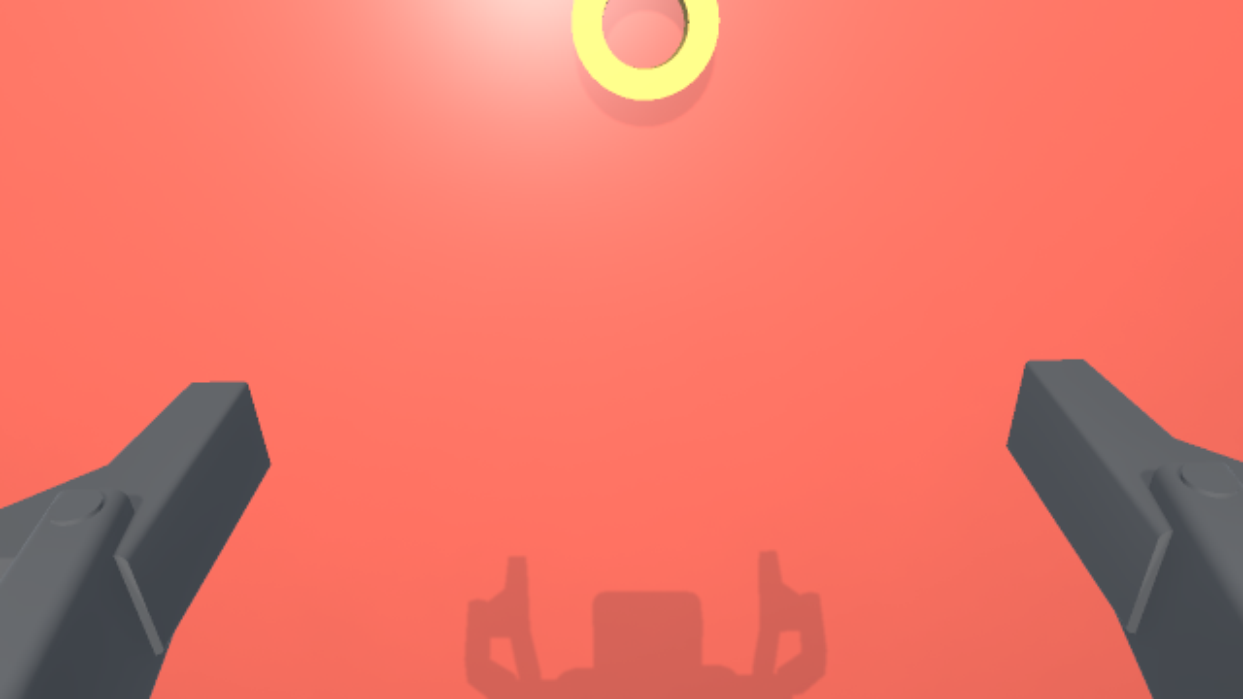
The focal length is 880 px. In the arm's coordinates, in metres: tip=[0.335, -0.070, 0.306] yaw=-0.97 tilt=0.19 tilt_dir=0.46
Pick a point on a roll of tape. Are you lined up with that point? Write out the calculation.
Roll of tape: at (655, 78)
Where the gripper would land: (611, 161)
Gap right in the image ≈ 0.017 m
Gap up in the image ≈ 0.032 m
Image right, in the arm's axes = (cos(yaw), sin(yaw)) = (cos(-0.97), sin(-0.97)) = (0.565, -0.825)
Image up, in the arm's axes = (-sin(yaw), cos(yaw)) = (0.825, 0.565)
Move = gap right · image right + gap up · image up = 0.017 · (0.565, -0.825) + 0.032 · (0.825, 0.565) = (0.036, 0.004) m
New position = tip + move = (0.335, -0.070) + (0.036, 0.004) = (0.371, -0.066) m
Distance to move = √(0.036² + 0.004²) = 0.036 m
Lined up (within 0.02 m)? 0.036 ≥ 0.02, so no
